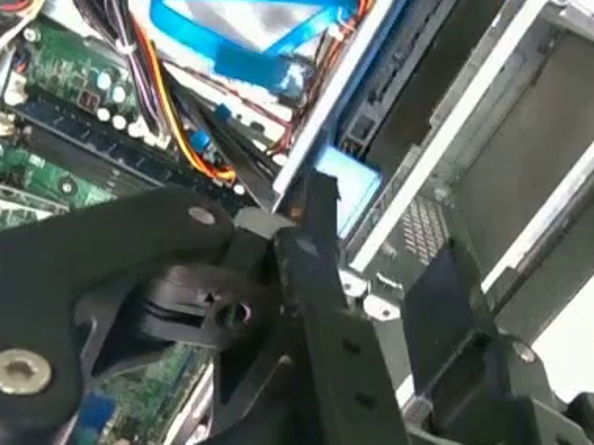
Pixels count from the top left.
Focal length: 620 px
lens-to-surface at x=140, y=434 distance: 0.440 m
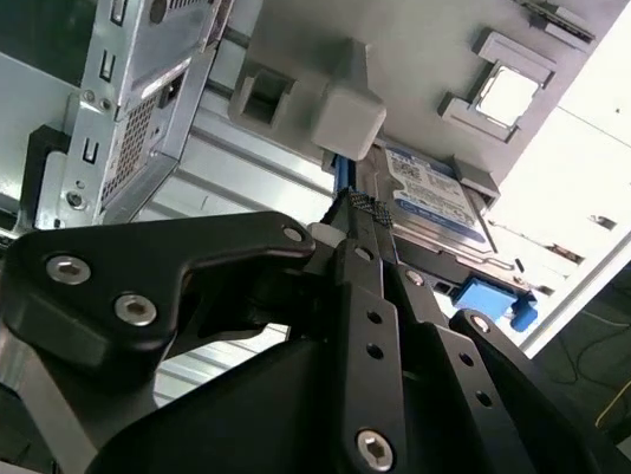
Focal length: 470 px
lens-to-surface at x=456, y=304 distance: 0.243 m
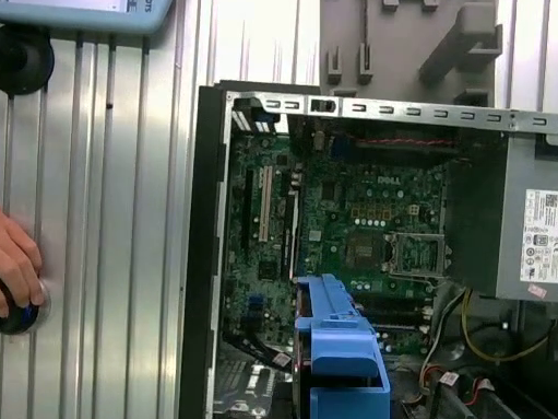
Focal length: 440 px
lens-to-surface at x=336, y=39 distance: 0.520 m
